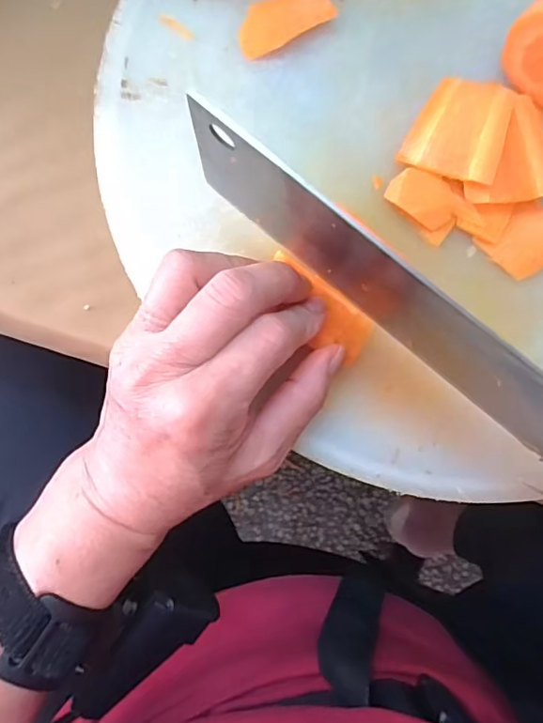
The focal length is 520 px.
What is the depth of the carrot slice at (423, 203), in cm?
24.4
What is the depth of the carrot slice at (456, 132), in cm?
24.2
